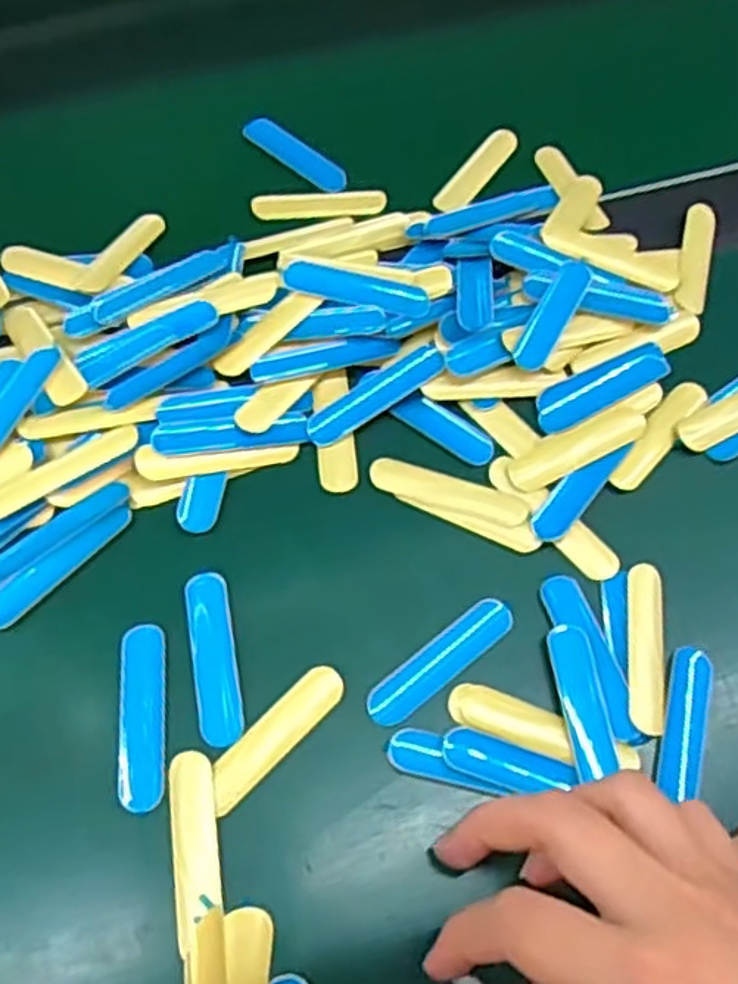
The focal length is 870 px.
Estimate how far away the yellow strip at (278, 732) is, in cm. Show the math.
Edge pixels: (213, 796), (337, 672)
True size ≈ 6.0 cm
Size in the image = √((337 - 213)² + (796 - 672)²) = 175 px
Distance = focal length × true size / size in the image = 870 × 6.0 / 175 = 29.8 cm
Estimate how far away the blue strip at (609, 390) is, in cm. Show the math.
Edge pixels: (537, 417), (666, 357)
True size ≈ 6.0 cm
Size in the image = √((666 - 537)² + (417 - 357)²) = 142 px
Distance = focal length × true size / size in the image = 870 × 6.0 / 142 = 36.8 cm
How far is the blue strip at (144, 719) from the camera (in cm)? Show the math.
Edge pixels: (143, 624), (139, 815)
True size ≈ 6.5 cm
Size in the image = √((143 - 139)² + (815 - 624)²) = 191 px
Distance = focal length × true size / size in the image = 870 × 6.5 / 191 = 29.6 cm
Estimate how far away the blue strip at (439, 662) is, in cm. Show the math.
Edge pixels: (371, 719), (507, 606)
True size ≈ 6.3 cm
Size in the image = √((507 - 371)² + (719 - 606)²) = 177 px
Distance = focal length × true size / size in the image = 870 × 6.3 / 177 = 31.0 cm
